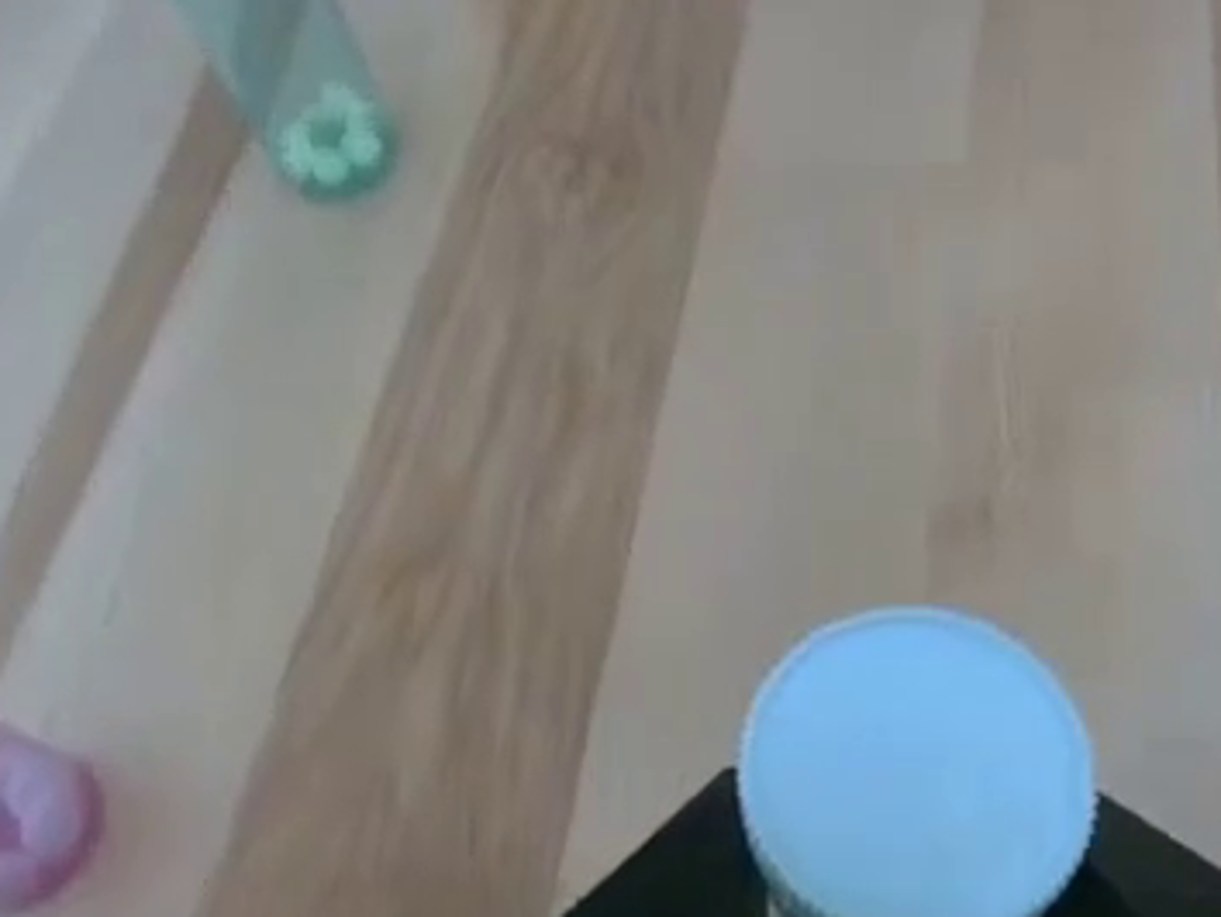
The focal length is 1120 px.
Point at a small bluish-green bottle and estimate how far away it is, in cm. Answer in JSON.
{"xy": [912, 787], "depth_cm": 8.4}
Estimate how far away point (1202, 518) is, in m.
0.162
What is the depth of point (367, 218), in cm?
20.1
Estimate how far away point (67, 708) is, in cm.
16.1
